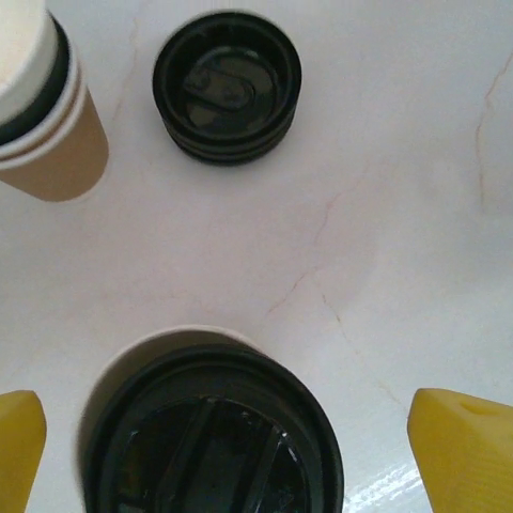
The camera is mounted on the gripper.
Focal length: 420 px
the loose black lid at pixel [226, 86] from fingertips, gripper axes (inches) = 0.1 right, then 2.1 up, then 8.6 forward
